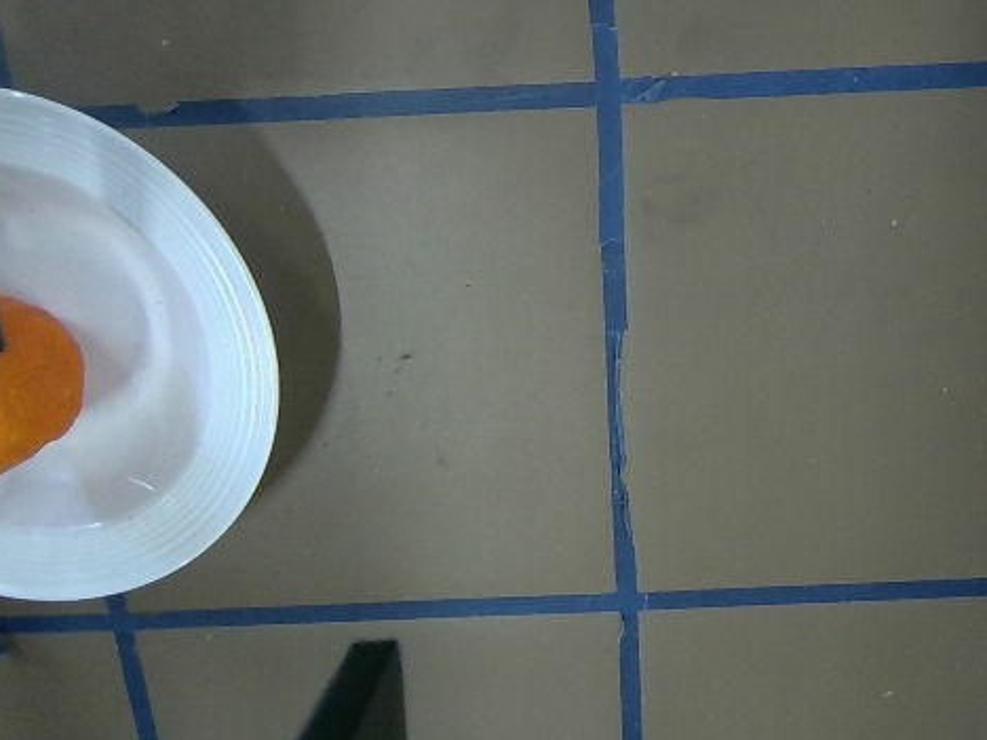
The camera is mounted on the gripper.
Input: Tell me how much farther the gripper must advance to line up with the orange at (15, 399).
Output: Roughly 214 millimetres.
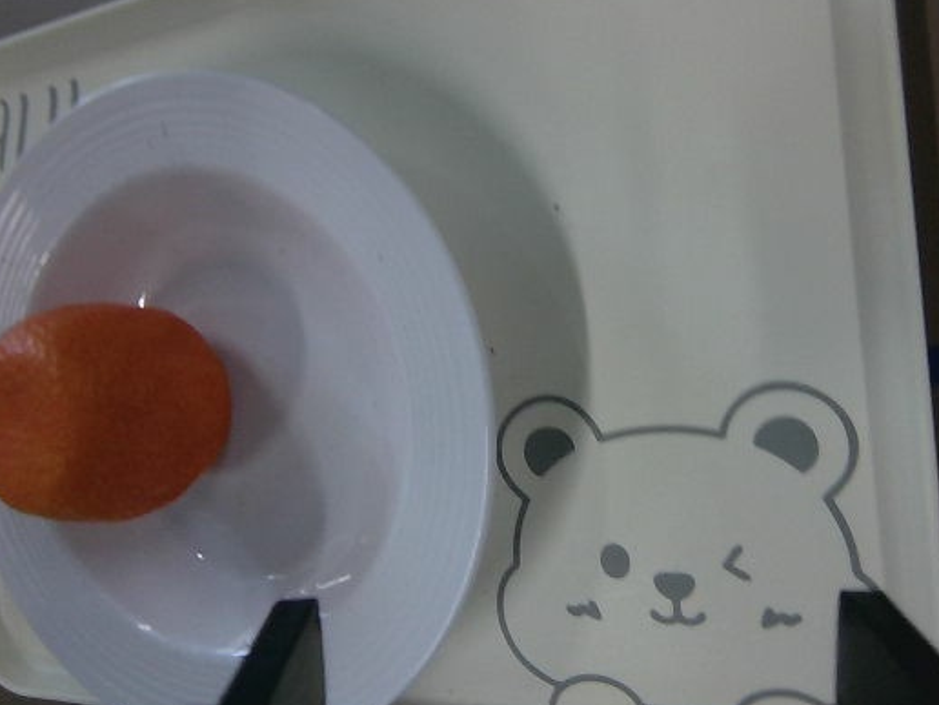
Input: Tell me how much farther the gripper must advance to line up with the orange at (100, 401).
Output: Roughly 88 millimetres.
